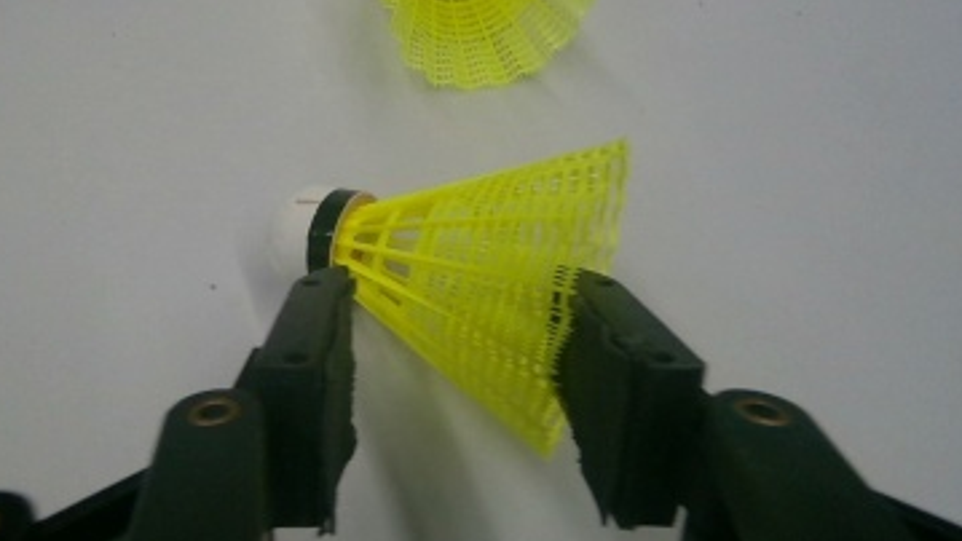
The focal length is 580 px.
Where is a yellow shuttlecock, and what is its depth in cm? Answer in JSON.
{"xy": [491, 9], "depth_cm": 20.0}
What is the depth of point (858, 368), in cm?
14.9
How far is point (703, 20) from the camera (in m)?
0.219
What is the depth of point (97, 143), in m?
0.173
